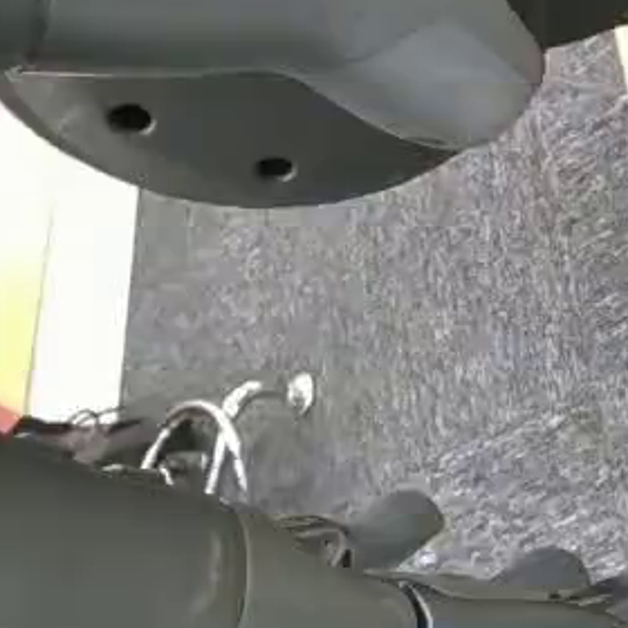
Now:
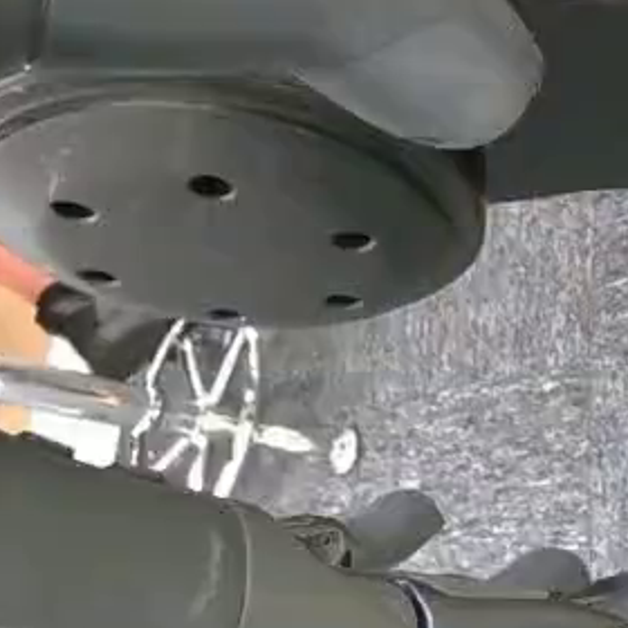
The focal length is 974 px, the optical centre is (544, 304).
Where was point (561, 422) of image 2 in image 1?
[575, 454]
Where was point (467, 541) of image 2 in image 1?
hidden
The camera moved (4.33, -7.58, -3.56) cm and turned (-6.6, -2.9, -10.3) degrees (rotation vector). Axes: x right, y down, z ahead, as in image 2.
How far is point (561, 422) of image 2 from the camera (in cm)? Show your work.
Match in image 1: (575, 454)
Lens distortion: small
Corrected for the turn = (575, 454) rotated by (6.6, 2.9, 10.3) degrees = (607, 349)
Parallax in y = 349 − 422 = -73 px
Pixels from centre = 349 − 304 = 45 px
Depth = (focal length × move down − pixels from centre × move ahead) ÷ parallax = (974 × (-7.58) − 45 × (-3.56)) ÷ (-73) = (-7382.92 − (-160.2)) ÷ (-73) = -7222.72 ÷ (-73) = 98.9 cm
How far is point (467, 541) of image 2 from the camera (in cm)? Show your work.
Match in image 1: hidden, so can't triangulate
Estimated depth ≈ 101.5 cm
